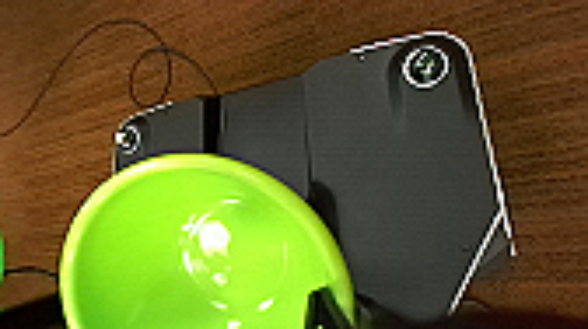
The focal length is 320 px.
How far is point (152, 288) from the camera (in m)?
0.16
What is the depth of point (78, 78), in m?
1.00
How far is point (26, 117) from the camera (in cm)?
106.3
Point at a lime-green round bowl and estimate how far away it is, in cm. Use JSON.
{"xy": [201, 250], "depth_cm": 17.4}
